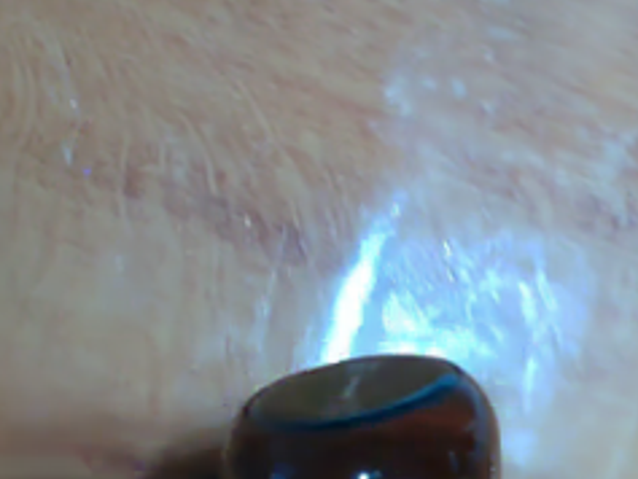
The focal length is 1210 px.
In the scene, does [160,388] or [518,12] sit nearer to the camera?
[160,388]

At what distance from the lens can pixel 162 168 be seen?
1.193 ft

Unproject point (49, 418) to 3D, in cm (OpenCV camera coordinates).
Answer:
(-7.9, 5.3, 35.0)

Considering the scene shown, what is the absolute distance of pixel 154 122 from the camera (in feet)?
1.20

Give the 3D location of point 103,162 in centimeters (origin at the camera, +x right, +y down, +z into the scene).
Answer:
(-6.4, -2.3, 36.3)

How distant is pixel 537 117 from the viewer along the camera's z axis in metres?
0.37

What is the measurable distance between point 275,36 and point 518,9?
7.2cm

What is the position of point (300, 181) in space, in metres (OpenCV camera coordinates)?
(-0.006, -0.017, 0.366)

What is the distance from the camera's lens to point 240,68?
0.37 m

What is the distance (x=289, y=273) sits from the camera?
0.36m

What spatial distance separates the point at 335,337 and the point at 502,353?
4.9 centimetres

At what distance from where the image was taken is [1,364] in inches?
13.83

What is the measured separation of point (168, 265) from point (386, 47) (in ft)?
0.30

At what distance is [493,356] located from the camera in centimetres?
36.1

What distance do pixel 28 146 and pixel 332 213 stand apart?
9.3 cm

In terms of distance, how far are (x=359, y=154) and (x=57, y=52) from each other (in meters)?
0.10

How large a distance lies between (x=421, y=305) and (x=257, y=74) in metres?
0.09

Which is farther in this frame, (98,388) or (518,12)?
(518,12)

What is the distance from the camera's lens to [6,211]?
35.8cm

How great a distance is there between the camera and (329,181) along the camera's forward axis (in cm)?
36.6
